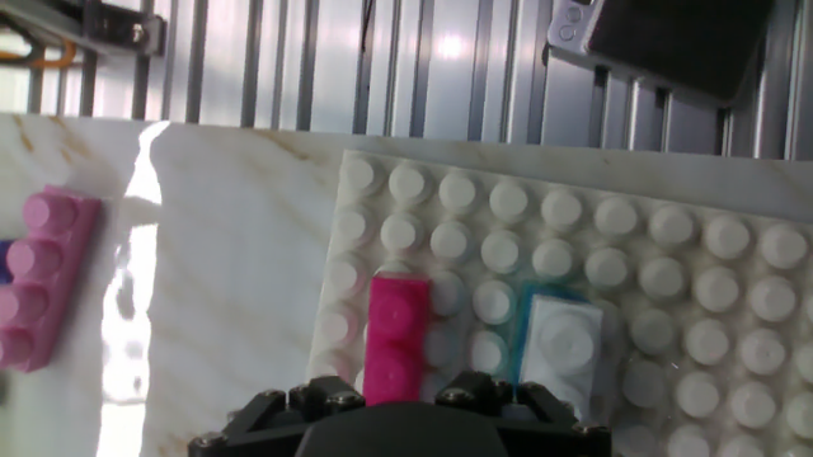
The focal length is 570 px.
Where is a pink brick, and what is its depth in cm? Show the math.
Pixel: (43, 259)
Edges: (8, 367), (66, 191)
Apparent span = sqrt((66 - 8)^2 + (367 - 191)^2) = 185 px
Real span: about 12.3 cm
Distance = focal length * real span / apparent span = 570 * 12.3 / 185 = 37.9 cm
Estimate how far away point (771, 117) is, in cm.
37.7
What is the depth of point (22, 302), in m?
0.376
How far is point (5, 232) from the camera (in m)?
0.417
